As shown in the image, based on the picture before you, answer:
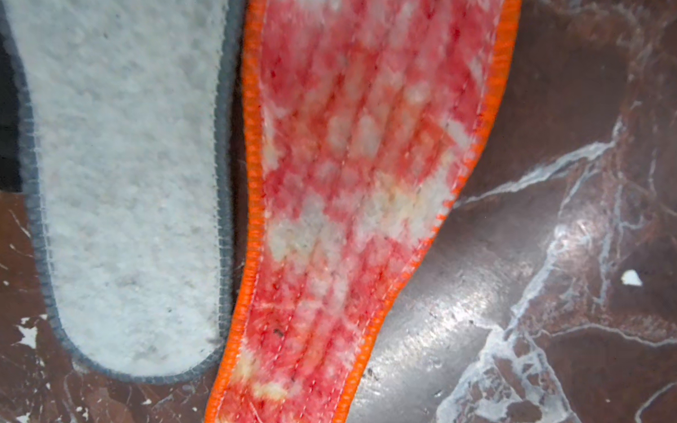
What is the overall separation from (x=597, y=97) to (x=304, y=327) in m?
0.119

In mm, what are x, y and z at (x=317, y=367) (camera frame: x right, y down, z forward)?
(-7, 56, 144)

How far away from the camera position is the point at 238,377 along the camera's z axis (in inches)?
5.99

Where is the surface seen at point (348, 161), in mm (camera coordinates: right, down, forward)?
(4, -14, 119)

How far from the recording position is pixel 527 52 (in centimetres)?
11.0

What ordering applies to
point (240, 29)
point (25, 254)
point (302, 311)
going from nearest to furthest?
point (240, 29)
point (302, 311)
point (25, 254)

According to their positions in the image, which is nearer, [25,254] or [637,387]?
[637,387]

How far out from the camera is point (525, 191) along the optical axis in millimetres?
120

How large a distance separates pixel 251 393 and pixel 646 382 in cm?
15.7

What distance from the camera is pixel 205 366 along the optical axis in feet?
0.525

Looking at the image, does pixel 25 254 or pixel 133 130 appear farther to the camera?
pixel 25 254

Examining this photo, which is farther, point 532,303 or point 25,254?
point 25,254

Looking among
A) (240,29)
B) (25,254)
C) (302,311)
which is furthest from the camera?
(25,254)

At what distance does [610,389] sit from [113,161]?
19.2 cm

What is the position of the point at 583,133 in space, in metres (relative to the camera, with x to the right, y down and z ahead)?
(0.076, -0.022, 0.112)

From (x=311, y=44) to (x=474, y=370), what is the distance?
123 mm

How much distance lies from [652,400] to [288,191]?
15.9 cm

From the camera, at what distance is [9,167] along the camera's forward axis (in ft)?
0.472

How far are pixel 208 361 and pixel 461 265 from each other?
0.354 feet

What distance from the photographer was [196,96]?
121 millimetres

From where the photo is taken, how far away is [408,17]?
10.6 cm

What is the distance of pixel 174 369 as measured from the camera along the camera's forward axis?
0.518 feet

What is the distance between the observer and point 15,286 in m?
0.172
